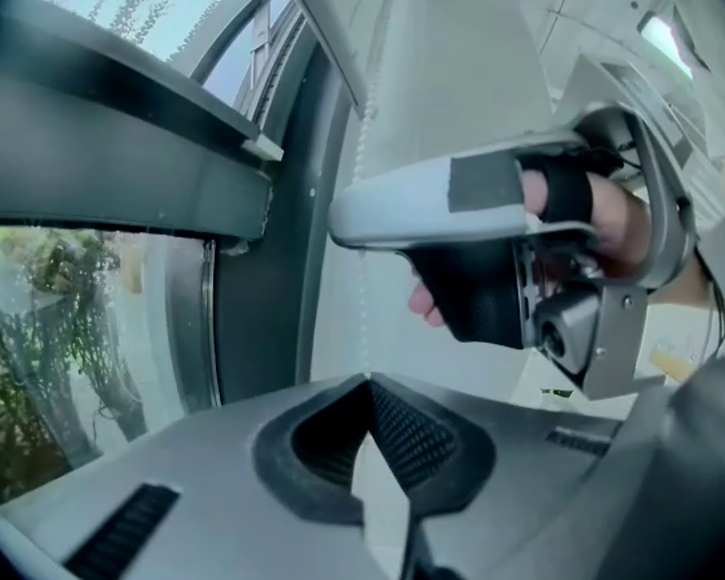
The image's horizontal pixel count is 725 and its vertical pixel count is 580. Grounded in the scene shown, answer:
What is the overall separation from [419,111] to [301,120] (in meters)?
0.123

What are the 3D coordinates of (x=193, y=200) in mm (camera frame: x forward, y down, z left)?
(108, -60, 118)

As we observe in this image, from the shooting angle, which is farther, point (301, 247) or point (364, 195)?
point (301, 247)

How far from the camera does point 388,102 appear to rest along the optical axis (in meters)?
0.168

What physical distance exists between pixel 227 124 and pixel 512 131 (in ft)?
0.828

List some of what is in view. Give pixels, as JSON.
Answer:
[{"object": "faint chain", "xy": [363, 298]}]

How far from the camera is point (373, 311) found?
0.206m

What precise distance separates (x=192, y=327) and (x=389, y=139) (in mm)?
348

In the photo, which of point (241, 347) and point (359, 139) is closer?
point (359, 139)

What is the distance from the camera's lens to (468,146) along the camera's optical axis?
0.155 metres

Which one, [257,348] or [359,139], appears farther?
[257,348]

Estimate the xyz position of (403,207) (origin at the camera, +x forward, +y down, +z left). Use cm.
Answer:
(7.2, -3.2, -1.6)

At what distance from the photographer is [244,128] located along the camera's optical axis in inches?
4.31

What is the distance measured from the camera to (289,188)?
17.0 centimetres

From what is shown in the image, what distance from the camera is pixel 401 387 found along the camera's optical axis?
7.1cm

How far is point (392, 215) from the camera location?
0.075 metres

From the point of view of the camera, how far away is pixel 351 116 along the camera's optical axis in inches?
7.02

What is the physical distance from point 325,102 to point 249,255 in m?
0.175
